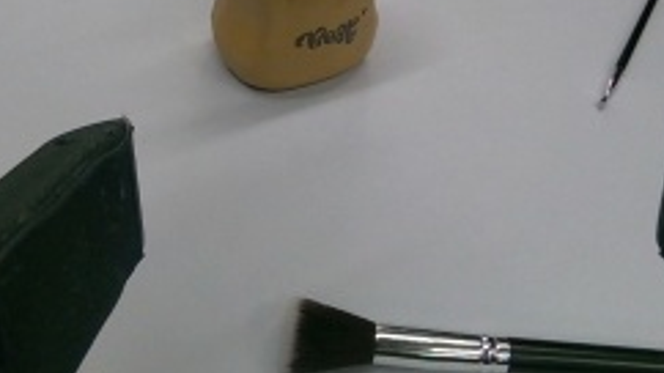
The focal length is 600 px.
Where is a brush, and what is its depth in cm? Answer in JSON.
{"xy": [338, 341], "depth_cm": 19.9}
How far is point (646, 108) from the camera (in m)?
0.318
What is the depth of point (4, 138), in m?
0.262
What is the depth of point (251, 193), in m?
0.252
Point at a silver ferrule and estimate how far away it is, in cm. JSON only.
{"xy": [412, 349], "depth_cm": 20.3}
